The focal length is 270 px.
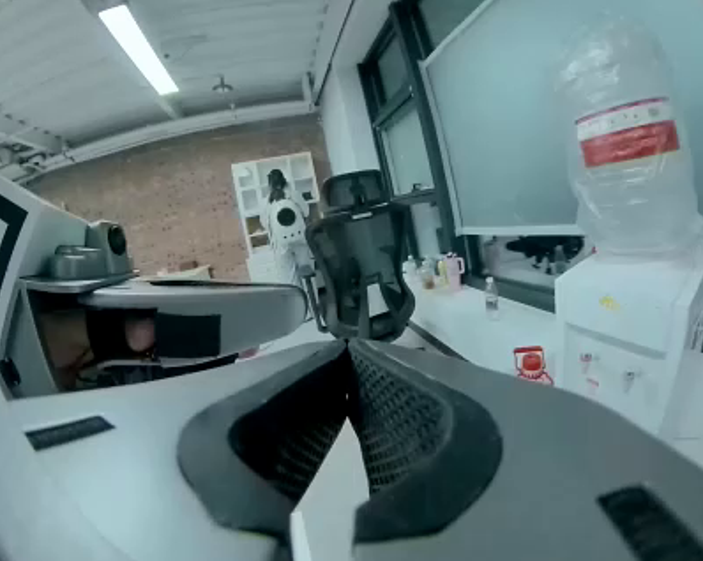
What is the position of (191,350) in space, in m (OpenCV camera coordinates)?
(-0.069, 0.033, 0.108)

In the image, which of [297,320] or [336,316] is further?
[336,316]

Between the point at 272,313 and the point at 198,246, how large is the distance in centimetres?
377.9

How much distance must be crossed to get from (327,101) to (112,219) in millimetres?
3377

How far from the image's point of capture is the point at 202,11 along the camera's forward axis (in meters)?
1.223

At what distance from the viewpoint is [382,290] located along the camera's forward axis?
134.3 cm

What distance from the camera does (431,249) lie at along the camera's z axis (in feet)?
8.151

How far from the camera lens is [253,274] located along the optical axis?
2.852 m

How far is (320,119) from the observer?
3.350m

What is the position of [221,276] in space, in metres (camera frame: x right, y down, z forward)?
(-1.763, -0.006, 3.452)

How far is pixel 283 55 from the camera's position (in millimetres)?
2142

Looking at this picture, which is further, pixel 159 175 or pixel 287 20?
pixel 159 175

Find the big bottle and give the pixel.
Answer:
(631, 156)

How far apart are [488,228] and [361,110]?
5.897 ft

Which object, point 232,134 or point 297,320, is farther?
point 232,134

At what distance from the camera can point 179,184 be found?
3.038 meters

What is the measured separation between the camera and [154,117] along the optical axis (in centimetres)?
255.2

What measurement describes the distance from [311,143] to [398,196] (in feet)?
5.823
